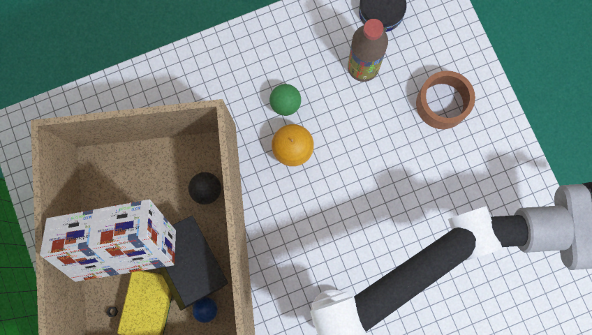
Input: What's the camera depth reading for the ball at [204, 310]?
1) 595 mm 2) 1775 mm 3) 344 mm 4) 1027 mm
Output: 4
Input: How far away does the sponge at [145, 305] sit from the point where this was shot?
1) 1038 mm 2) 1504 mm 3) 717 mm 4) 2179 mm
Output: 1
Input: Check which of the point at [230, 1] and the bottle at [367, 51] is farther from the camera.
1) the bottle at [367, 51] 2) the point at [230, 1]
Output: 2
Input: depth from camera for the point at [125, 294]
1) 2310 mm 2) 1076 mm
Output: 2
